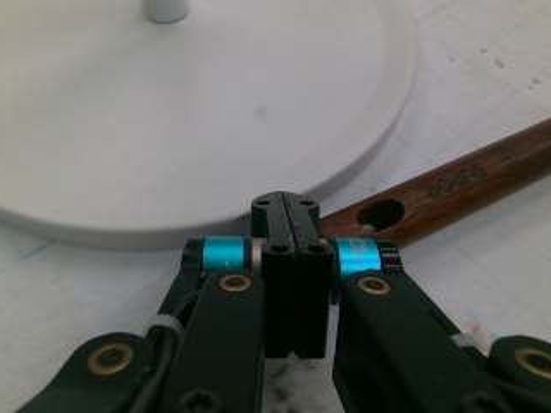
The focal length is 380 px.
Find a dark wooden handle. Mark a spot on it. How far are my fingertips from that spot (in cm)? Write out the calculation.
Where the fingertips would meet: at (278, 231), depth: about 11.4 cm
Dark wooden handle: at (412, 210), depth: about 10.0 cm
Forward = object depth - fingertip depth = 10.0 - 11.4 = -1.4 cm
Right of the fingertips: about 3.5 cm
Down from the fingertips: about -0.6 cm
Straight-line distance = sqrt(forward^2 + right^2 + down^2) = sqrt((-1.4)^2 + 3.5^2 + (-0.6)^2) = 3.8 cm
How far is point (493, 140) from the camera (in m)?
0.142
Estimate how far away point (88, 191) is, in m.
0.114
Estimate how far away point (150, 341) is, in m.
0.061
